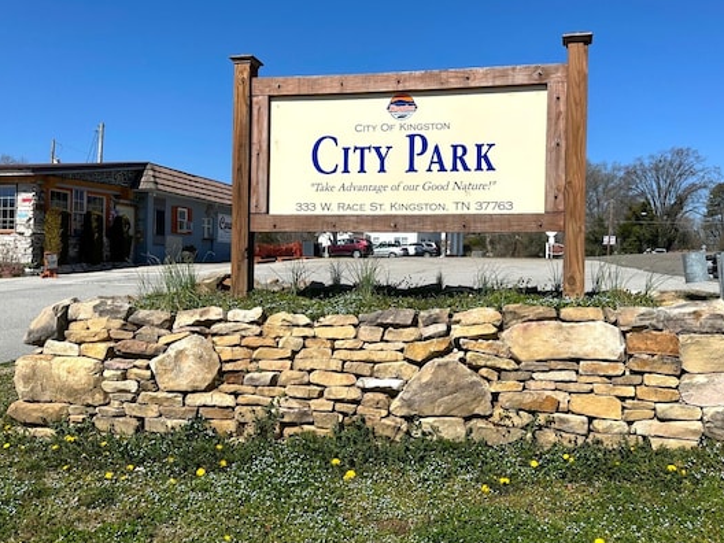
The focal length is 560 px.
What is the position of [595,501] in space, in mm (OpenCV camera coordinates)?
(1356, 1330, 3214)

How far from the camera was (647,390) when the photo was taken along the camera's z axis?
3.71 m

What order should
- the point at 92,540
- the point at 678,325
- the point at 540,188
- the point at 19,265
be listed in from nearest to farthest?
the point at 92,540, the point at 678,325, the point at 540,188, the point at 19,265

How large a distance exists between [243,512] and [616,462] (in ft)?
7.62

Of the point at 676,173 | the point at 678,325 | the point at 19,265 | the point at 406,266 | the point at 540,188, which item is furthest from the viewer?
the point at 676,173

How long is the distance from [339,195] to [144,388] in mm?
2189

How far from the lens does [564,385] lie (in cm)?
382

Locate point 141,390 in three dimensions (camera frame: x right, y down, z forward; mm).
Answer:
(-1666, 898, 4374)

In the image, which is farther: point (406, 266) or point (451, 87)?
point (406, 266)

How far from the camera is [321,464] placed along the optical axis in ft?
12.3

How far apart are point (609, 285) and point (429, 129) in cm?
215

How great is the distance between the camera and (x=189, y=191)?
24974 mm

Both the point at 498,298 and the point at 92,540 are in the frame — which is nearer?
the point at 92,540

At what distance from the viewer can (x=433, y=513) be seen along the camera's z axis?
316cm

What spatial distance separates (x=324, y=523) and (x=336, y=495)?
0.30m

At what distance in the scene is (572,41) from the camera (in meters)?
4.41

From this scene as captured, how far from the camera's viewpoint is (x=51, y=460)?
13.2 feet

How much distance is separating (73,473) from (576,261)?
3935mm

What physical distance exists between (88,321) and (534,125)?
12.8ft

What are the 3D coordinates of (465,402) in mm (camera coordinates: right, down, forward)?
(725, 912, 3904)

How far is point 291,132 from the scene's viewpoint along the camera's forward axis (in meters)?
5.02

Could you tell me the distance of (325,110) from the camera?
4.94 metres

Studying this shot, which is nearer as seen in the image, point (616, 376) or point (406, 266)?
point (616, 376)
